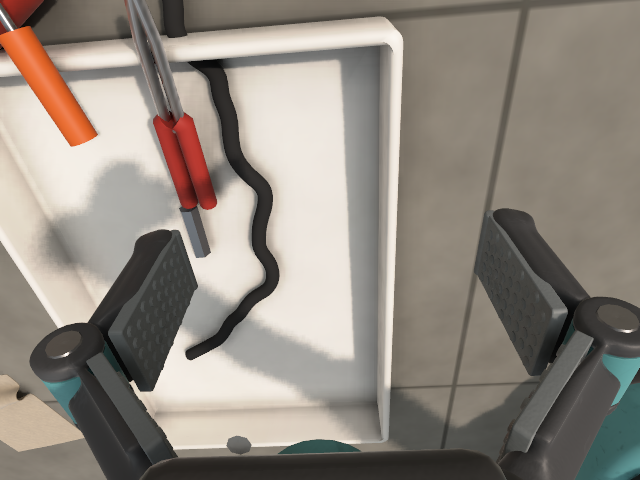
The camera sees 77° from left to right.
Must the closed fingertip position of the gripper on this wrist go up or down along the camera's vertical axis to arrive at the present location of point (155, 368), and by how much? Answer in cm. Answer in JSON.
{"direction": "down", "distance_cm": 3.2}

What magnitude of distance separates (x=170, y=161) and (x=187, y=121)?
0.049 m

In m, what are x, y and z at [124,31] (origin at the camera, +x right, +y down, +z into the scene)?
(-0.167, -0.178, 0.347)

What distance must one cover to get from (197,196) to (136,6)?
0.610ft

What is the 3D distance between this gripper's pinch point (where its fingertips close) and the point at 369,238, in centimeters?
32.7

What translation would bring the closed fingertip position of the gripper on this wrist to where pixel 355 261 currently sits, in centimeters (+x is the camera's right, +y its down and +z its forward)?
(3.8, 2.2, 34.2)

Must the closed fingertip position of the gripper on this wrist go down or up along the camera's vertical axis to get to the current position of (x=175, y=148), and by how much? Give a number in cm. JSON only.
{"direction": "up", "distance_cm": 8.2}

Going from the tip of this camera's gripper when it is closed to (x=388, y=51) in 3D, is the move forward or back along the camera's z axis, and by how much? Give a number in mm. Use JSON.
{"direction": "forward", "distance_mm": 157}

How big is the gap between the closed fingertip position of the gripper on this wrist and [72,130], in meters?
0.263

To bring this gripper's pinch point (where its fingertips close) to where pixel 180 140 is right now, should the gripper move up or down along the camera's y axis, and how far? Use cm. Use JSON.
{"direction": "up", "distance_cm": 8.6}

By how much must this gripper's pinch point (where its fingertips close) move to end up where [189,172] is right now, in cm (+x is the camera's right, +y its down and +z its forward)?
(-12.5, -6.6, 24.0)

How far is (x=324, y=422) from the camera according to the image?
2.042 ft

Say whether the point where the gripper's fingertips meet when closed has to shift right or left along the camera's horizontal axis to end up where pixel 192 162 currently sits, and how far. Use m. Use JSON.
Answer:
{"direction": "left", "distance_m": 0.117}

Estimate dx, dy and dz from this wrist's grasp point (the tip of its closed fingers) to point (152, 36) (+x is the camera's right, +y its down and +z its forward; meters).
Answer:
(-0.114, -0.137, 0.131)

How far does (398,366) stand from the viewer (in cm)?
60.7

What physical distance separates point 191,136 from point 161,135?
0.024m

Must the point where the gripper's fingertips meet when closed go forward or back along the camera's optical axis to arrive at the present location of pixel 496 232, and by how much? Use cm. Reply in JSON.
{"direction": "back", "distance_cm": 1.8}

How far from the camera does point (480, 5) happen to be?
33.3 cm

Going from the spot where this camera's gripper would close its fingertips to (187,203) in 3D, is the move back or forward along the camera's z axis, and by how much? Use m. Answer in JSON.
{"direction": "forward", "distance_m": 0.275}

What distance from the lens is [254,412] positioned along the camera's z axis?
2.117ft
